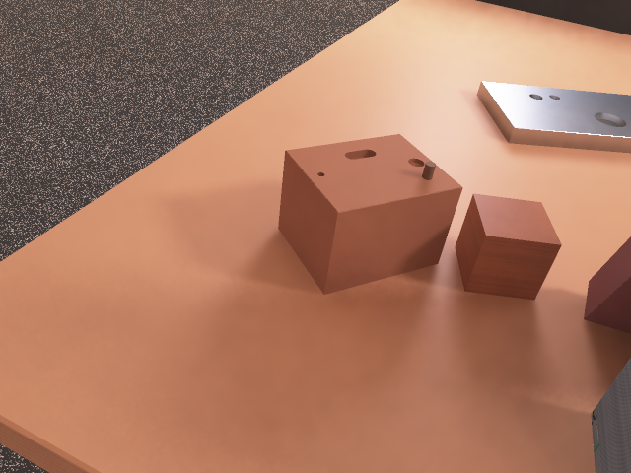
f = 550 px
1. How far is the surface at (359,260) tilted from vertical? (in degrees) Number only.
0
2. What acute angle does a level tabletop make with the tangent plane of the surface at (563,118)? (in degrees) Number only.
0
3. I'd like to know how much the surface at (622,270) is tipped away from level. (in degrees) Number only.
90
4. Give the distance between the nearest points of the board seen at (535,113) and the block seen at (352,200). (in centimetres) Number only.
20
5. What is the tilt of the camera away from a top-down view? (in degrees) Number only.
52
